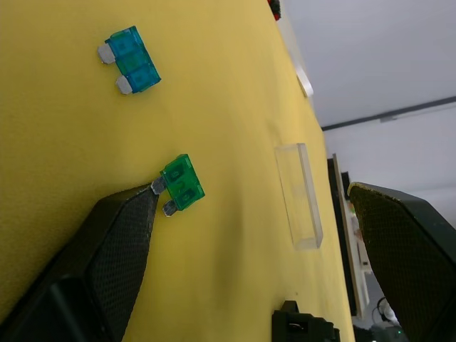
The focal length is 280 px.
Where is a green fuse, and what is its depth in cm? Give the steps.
Pixel: (182, 184)
Edges: (166, 165), (188, 206)
Size in pixels = sqrt((188 - 166)**2 + (206 - 165)**2) = 47 px
Real size ~ 1.7 cm
Distance from the camera = focal length * real size / size in pixels = 280 * 1.7 / 47 = 10.1 cm
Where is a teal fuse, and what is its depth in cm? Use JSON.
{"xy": [131, 60], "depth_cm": 9.0}
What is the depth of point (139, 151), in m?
0.090
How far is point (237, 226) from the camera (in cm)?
14.3
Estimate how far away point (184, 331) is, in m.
0.090
